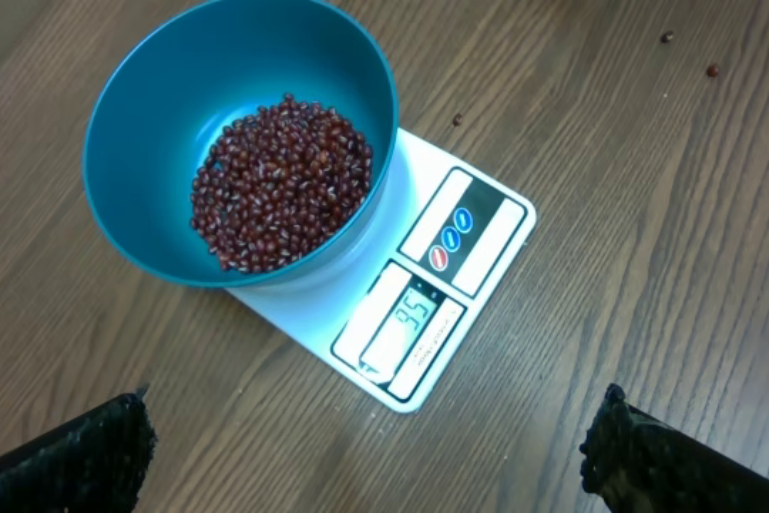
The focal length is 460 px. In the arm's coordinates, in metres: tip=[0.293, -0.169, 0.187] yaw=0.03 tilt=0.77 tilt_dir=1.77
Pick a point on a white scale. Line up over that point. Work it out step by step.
White scale: pixel (380, 311)
Going straight down, the gripper lands at: (428, 410)
Error right in the picture: about -0.025 m
Error up in the picture: about 0.057 m
Picture right, in the arm's axes = (cos(yaw), sin(yaw)) = (cos(0.03), sin(0.03)) = (1.000, 0.030)
Picture up, in the arm's axes = (-sin(yaw), cos(yaw)) = (-0.030, 1.000)
Move = error right * picture right + error up * picture up = -0.025 * (1.000, 0.030) + 0.057 * (-0.030, 1.000) = (-0.027, 0.056) m
Target = tip + move = (0.293, -0.169) + (-0.027, 0.056) = (0.266, -0.113) m
Distance to move = sqrt((-0.027)^2 + 0.056^2) = 0.062 m
Already lined up (within 0.02 m)? 0.062 >= 0.02, so no
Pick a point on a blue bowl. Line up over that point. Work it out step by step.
Blue bowl: pixel (241, 52)
Going straight down, the gripper lands at: (428, 410)
Error right in the picture: about -0.104 m
Error up in the picture: about 0.208 m
Picture right, in the arm's axes = (cos(yaw), sin(yaw)) = (cos(0.03), sin(0.03)) = (1.000, 0.030)
Picture up, in the arm's axes = (-sin(yaw), cos(yaw)) = (-0.030, 1.000)
Move = error right * picture right + error up * picture up = -0.104 * (1.000, 0.030) + 0.208 * (-0.030, 1.000) = (-0.110, 0.205) m
Target = tip + move = (0.293, -0.169) + (-0.110, 0.205) = (0.183, 0.036) m
Distance to move = sqrt((-0.110)^2 + 0.205^2) = 0.233 m
Already lined up (within 0.02 m)? 0.233 >= 0.02, so no
